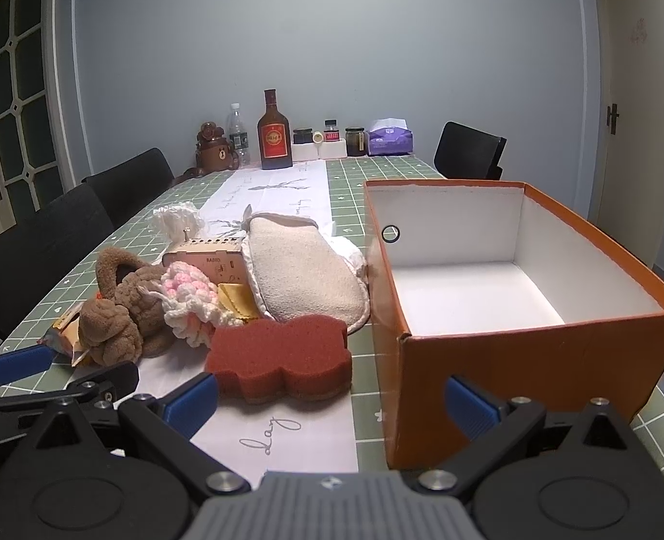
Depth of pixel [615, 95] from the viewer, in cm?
approximately 188.6 centimetres
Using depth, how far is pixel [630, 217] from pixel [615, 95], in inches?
approximately 38.0 inches
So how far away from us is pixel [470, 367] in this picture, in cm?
approximately 16.8 centimetres
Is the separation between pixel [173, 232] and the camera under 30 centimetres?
no
